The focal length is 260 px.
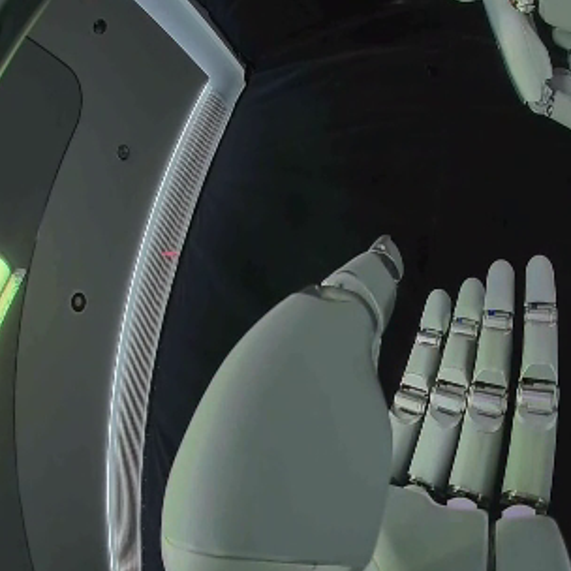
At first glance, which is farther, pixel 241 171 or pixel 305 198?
pixel 241 171

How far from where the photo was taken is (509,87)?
558mm

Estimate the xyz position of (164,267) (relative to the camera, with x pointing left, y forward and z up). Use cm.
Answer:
(62.7, 128.9, 8.6)

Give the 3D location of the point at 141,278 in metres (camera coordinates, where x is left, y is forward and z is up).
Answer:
(0.728, 1.232, 0.046)

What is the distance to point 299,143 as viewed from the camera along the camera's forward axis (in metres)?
1.033

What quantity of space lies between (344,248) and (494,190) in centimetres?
44.3

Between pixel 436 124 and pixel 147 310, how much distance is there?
4.495 ft

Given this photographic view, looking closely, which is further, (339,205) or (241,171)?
(241,171)

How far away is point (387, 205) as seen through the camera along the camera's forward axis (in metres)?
0.689

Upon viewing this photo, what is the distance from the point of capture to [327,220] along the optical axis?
2.639ft

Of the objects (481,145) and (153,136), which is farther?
(153,136)

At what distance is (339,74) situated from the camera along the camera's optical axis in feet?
3.529

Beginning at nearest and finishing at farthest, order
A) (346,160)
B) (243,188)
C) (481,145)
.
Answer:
(481,145) < (346,160) < (243,188)

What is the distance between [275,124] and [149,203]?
718 millimetres

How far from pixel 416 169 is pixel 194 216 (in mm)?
1118

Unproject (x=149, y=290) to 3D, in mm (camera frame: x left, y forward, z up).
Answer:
(690, 1242, 0)

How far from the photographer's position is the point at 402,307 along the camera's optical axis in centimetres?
57.2

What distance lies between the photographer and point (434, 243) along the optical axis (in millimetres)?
571

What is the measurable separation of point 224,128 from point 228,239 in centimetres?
77.8

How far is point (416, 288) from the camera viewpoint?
56.6 cm

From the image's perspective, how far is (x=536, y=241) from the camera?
0.409 m

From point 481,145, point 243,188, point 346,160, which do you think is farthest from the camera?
point 243,188

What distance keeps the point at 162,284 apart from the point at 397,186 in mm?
1133
